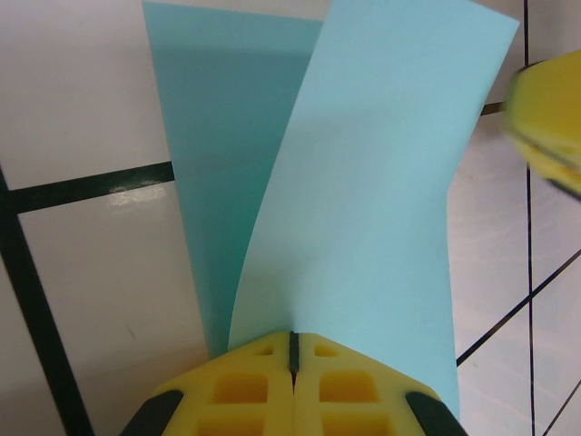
1. am i right that the spot at pixel (29, 214) is further from camera than the sheet @ (381, 181)
(yes/no)
No
2. Is the spot at pixel (46, 386) more remote from the camera than the spot at pixel (265, 328)? (yes/no)
No
3. is the spot at pixel (65, 46) further away than 42 mm from cam
(yes/no)
Yes
4. The spot at pixel (386, 330) vs the spot at pixel (484, 168), which is nearer the lens?
The spot at pixel (386, 330) is nearer.
5. camera to the spot at pixel (434, 280) distance pls
Give it in mm.
Close to 133 mm.
6. So how far is the sheet @ (381, 181) from the spot at pixel (29, 214), in mm?
88 mm or so.
